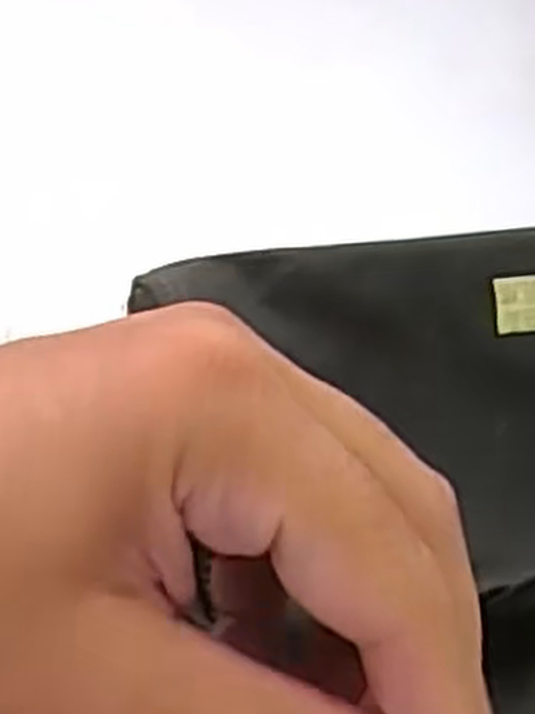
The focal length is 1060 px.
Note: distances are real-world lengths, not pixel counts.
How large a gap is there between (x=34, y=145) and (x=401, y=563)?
70.2 cm

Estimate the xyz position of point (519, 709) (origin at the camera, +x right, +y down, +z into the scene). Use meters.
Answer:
(0.047, 0.066, 0.229)

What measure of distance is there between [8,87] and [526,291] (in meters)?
0.564

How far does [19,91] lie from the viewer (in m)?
0.785

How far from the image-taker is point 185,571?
184mm

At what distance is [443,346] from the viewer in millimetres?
313

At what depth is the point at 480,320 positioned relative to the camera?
1.034 feet

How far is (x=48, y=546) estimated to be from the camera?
169 mm

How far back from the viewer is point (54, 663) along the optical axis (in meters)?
0.171

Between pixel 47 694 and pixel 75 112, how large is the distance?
2.345 feet

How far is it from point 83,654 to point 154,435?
0.035 metres

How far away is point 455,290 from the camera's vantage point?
1.027 ft

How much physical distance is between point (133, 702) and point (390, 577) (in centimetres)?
4.5

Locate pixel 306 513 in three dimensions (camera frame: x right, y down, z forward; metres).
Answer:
(0.005, 0.024, 0.175)

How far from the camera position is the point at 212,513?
17.7cm

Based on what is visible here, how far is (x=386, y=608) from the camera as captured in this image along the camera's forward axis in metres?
0.182

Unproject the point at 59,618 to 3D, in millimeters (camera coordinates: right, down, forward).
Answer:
(-32, 40, 170)

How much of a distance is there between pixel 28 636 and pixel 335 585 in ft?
0.161
